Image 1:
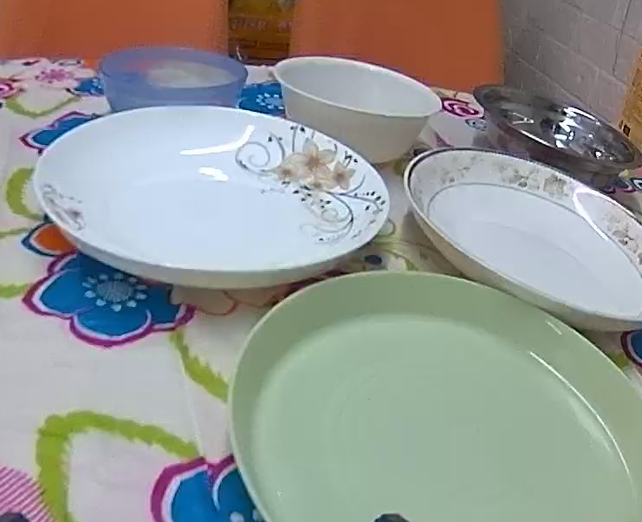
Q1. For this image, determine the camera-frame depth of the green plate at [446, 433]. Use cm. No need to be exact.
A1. 24

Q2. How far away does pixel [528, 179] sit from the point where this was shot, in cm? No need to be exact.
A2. 43

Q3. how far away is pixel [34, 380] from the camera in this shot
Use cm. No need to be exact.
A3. 22

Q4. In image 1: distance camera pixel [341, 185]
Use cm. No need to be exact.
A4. 36

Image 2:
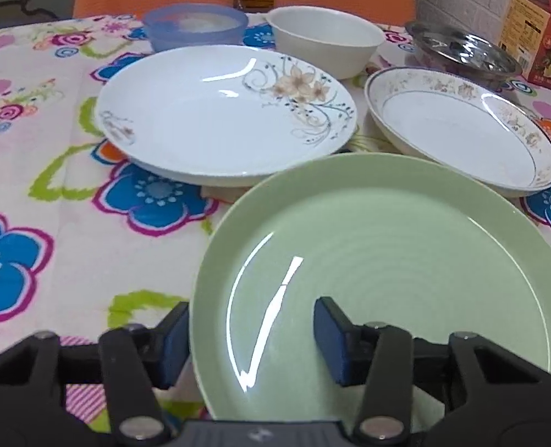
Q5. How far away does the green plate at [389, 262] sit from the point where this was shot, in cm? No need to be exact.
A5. 18

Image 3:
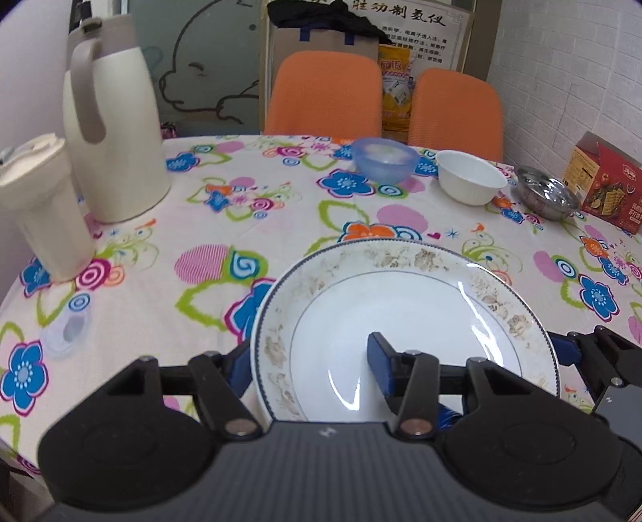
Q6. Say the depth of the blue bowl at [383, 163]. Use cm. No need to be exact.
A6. 37

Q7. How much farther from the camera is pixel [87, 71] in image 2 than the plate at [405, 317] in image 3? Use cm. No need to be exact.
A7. 16

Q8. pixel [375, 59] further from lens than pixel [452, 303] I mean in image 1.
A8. yes

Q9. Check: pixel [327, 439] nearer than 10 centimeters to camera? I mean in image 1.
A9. no

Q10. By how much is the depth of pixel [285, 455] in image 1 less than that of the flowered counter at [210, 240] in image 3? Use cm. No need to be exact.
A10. 8

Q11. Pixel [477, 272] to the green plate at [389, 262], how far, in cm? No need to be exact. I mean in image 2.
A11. 4

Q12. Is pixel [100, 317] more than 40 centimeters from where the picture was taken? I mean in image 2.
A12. no

